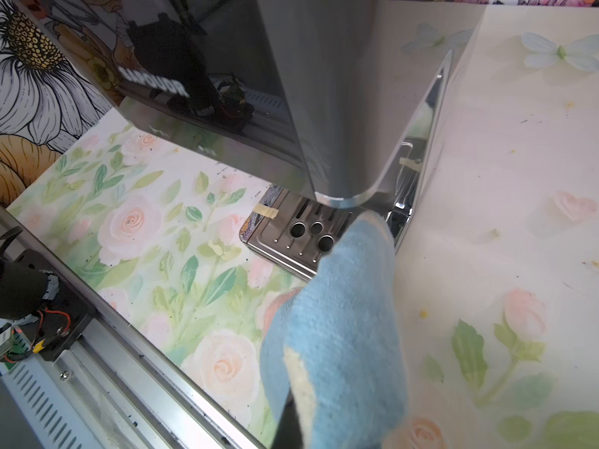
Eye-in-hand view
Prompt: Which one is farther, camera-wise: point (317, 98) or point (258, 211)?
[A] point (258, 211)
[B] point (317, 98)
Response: [A] point (258, 211)

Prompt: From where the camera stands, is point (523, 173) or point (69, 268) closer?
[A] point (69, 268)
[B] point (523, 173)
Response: [B] point (523, 173)

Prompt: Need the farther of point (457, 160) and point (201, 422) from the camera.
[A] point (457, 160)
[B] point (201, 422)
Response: [A] point (457, 160)

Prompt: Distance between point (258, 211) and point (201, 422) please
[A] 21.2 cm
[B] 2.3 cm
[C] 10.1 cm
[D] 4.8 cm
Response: [A] 21.2 cm

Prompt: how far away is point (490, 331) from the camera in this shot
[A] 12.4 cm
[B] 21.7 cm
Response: [B] 21.7 cm

